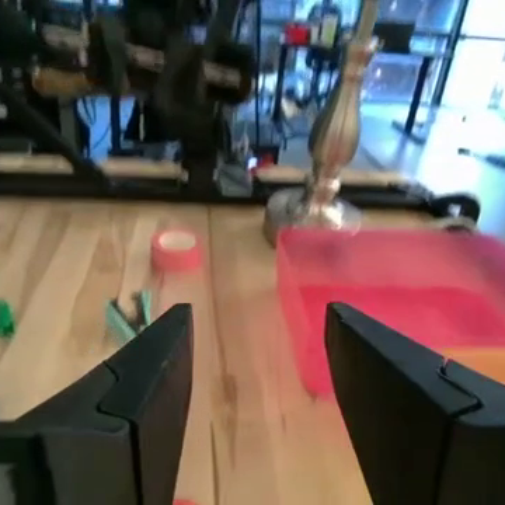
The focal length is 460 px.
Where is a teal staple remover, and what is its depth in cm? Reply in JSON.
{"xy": [124, 327], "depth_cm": 41.7}
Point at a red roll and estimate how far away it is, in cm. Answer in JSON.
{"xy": [174, 243], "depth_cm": 54.0}
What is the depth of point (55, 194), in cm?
67.6
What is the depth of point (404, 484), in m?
0.08
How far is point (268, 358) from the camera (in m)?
0.41
